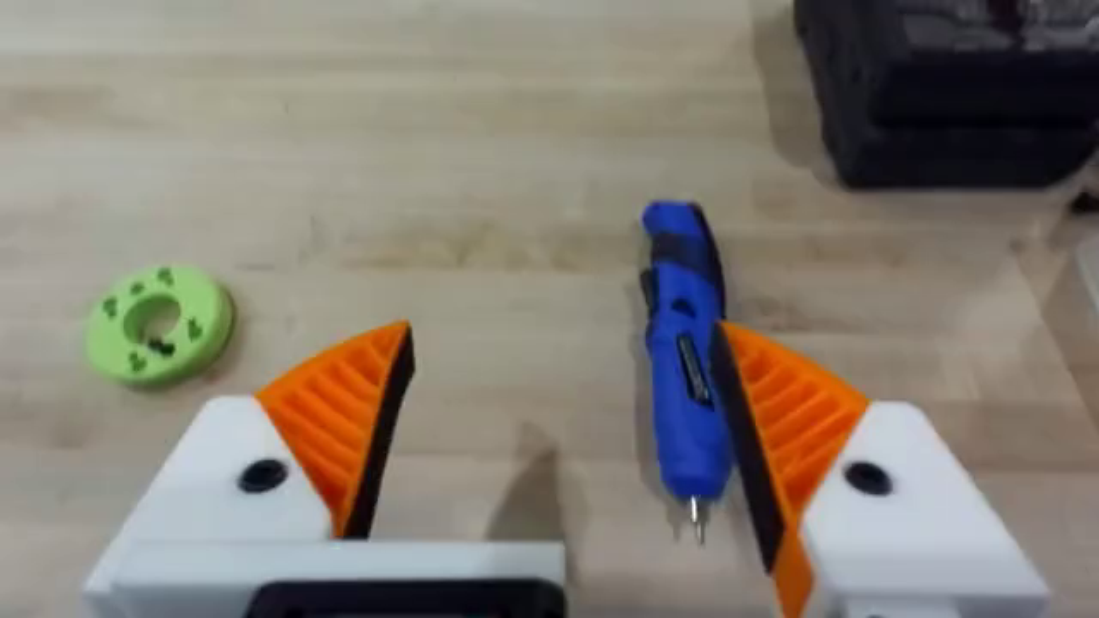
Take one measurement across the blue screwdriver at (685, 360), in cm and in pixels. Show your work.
Real size ≈ 21.0 cm
Edges: (678, 204), (694, 529)
Apparent size = √((694 − 678)² + (529 − 204)²) = 325 px
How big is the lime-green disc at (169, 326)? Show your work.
Real size ≈ 9.2 cm
Edges: (88, 326), (230, 326)
Apparent size = 230 − 88 = 142 px
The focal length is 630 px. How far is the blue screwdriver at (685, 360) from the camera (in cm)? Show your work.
Distance = focal length × real size / apparent size = 630 × 21.0 / 325 = 40.7 cm
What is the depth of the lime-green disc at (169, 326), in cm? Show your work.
Distance = focal length × real size / apparent size = 630 × 9.2 / 142 = 40.8 cm
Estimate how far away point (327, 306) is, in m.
0.445
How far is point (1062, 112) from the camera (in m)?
0.409
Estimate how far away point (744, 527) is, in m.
0.371
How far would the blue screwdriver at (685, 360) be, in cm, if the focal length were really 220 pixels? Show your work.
Distance = focal length × real size / apparent size = 220 × 21.0 / 325 = 14.2 cm
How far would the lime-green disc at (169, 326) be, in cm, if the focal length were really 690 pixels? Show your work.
Distance = focal length × real size / apparent size = 690 × 9.2 / 142 = 44.7 cm
